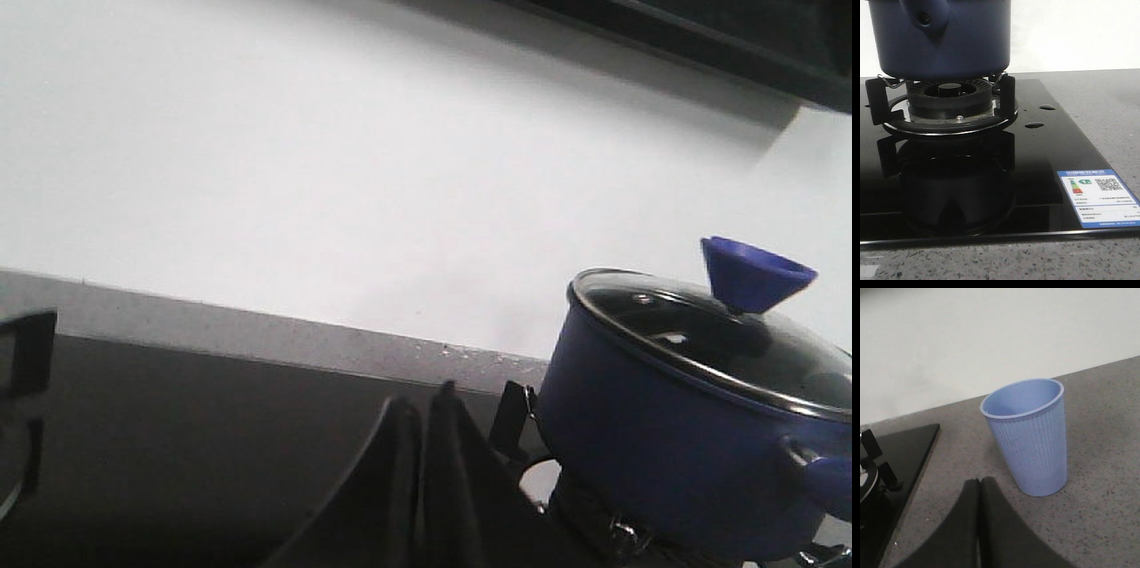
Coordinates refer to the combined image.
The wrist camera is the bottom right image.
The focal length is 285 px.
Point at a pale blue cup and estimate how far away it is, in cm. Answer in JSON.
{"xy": [1030, 436], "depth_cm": 25.2}
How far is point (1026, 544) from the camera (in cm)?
6.9
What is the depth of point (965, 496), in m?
0.095
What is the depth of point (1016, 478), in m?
0.299
